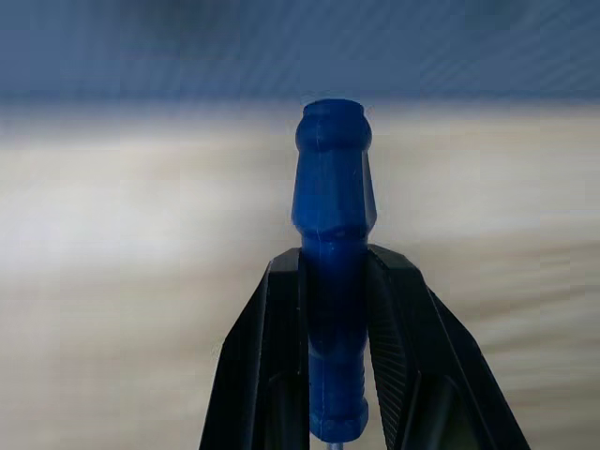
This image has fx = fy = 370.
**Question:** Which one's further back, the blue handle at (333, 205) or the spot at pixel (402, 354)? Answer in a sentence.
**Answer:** I think the blue handle at (333, 205).

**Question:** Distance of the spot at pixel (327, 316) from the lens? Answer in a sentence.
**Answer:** That's 9.2 cm.

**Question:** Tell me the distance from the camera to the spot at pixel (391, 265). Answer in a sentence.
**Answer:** It's about 8.0 cm away.

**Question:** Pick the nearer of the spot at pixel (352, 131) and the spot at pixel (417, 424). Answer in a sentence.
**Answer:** The spot at pixel (417, 424) is closest.

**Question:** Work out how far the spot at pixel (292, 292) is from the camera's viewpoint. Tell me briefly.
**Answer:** Close to 7.3 cm.

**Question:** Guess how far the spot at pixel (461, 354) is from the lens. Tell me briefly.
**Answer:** 6.4 cm, roughly.

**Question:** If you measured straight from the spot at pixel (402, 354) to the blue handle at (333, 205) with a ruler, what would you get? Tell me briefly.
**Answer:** Somewhere around 3.8 cm.

